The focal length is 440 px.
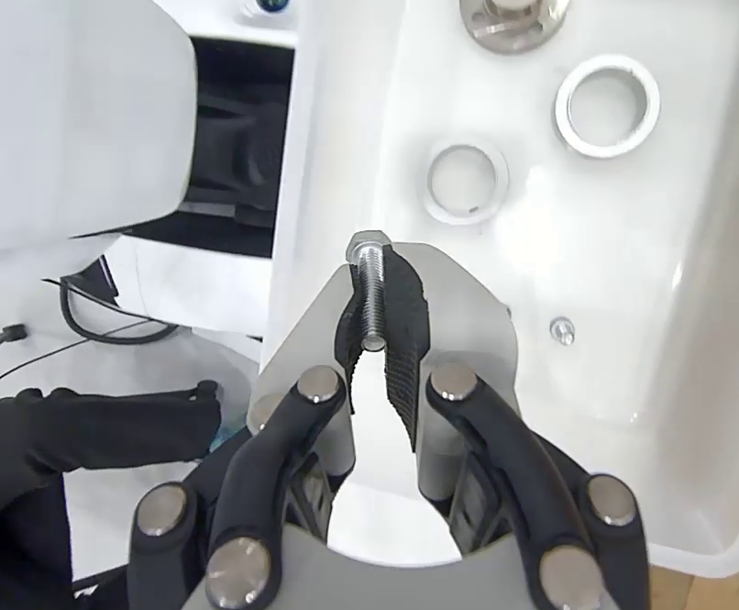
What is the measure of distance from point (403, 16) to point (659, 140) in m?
0.152

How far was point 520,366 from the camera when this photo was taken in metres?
0.249

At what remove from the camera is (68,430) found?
0.767 m

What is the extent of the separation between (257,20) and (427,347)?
64.8 centimetres

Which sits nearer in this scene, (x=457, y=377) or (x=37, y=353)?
(x=457, y=377)

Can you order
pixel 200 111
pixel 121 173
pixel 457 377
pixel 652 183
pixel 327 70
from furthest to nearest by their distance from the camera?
pixel 200 111 → pixel 121 173 → pixel 652 183 → pixel 327 70 → pixel 457 377

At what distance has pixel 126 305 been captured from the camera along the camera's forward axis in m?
0.766

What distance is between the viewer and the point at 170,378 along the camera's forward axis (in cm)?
116.9

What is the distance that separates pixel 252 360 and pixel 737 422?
40.20 inches

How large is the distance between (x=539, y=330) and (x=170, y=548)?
8.38 inches

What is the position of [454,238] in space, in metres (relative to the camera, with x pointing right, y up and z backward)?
(0.046, 0.038, -0.247)

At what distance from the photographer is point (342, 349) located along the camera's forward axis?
0.340 ft

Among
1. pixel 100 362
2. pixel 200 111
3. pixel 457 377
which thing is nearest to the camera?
pixel 457 377

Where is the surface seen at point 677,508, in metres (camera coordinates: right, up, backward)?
(0.129, -0.087, -0.175)

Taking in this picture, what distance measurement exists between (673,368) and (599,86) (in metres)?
0.153

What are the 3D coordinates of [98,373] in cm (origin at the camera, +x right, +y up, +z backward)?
(-72.3, -18.1, -124.7)

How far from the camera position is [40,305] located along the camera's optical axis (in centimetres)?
128.0

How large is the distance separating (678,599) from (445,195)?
277 mm

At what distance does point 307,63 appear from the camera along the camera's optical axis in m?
0.157

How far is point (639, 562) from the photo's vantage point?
63 millimetres

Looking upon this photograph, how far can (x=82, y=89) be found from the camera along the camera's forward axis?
0.787 ft

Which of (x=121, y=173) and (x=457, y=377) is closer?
(x=457, y=377)

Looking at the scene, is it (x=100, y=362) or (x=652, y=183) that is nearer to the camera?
(x=652, y=183)
